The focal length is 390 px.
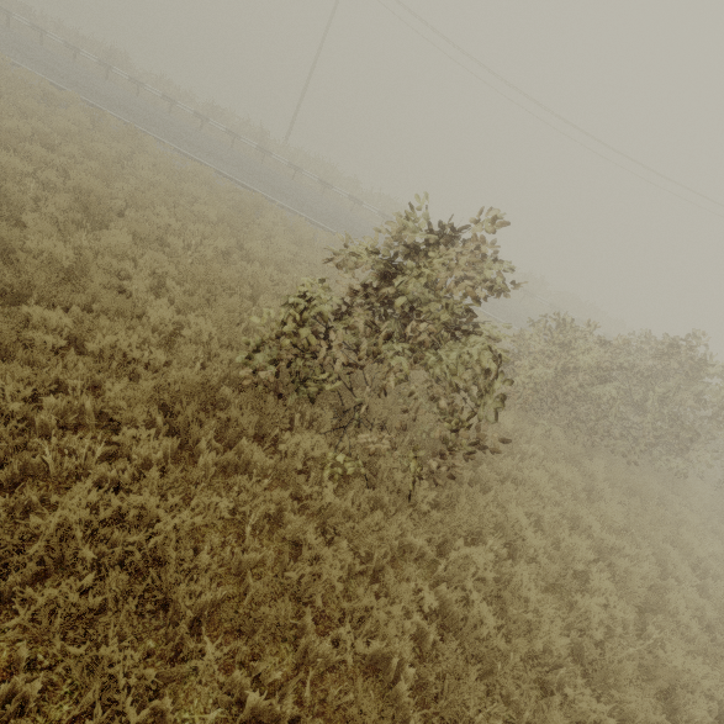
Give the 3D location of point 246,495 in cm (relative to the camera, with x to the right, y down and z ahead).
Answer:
(-132, 152, 451)

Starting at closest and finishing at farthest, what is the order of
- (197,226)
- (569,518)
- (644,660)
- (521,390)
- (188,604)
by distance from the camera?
(188,604)
(644,660)
(569,518)
(521,390)
(197,226)

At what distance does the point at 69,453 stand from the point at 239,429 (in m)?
1.79

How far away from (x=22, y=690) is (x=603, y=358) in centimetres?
1069

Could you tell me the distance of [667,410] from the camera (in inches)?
387

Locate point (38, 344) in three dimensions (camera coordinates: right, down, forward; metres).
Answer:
(-3.80, -0.20, 4.72)

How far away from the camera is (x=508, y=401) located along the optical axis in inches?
377

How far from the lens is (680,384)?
9.16 m

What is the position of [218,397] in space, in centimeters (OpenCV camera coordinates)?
(-208, 52, 578)

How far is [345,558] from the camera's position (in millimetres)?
4327

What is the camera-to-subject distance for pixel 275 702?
10.0ft

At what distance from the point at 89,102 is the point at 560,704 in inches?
927

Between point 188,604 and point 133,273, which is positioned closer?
point 188,604

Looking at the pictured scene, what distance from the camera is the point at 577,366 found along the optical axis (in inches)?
374

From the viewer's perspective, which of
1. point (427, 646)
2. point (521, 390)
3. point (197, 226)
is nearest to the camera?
point (427, 646)

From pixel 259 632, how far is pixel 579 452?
27.6 feet

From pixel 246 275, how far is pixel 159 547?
719 cm

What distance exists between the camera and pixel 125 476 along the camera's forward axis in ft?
13.2

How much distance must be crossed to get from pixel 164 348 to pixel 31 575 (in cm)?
384

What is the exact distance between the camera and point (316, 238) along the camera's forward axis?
51.4ft

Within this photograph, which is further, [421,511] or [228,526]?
[421,511]

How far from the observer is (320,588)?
145 inches

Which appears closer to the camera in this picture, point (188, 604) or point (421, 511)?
point (188, 604)
